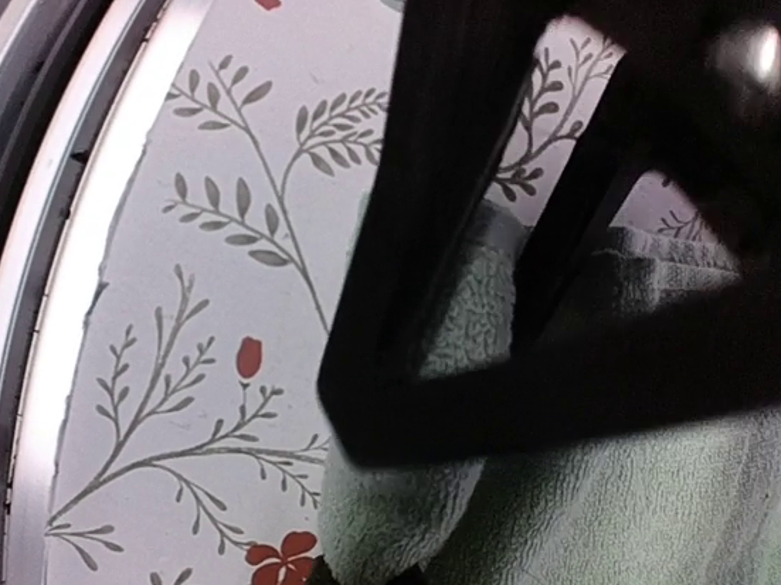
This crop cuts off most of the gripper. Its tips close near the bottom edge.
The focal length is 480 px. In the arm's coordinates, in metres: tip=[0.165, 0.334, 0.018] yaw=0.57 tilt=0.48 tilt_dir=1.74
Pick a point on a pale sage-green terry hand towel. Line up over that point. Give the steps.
Pale sage-green terry hand towel: pixel (610, 555)
Where the gripper would land: (356, 553)
Offset right in the picture ≈ 0.069 m
Offset up in the picture ≈ -0.012 m
Picture right, in the arm's axes = (cos(yaw), sin(yaw)) = (cos(0.57), sin(0.57)) = (0.842, 0.540)
Picture up, in the arm's axes = (-sin(yaw), cos(yaw)) = (-0.540, 0.842)
Move = offset right * picture right + offset up * picture up = 0.069 * (0.842, 0.540) + (-0.012) * (-0.540, 0.842) = (0.065, 0.027) m
Goal = tip + move = (0.165, 0.334) + (0.065, 0.027) = (0.230, 0.361) m
Distance to move = sqrt(0.065^2 + 0.027^2) = 0.070 m
Lined up before moving (within 0.02 m)? 0.070 >= 0.02, so no
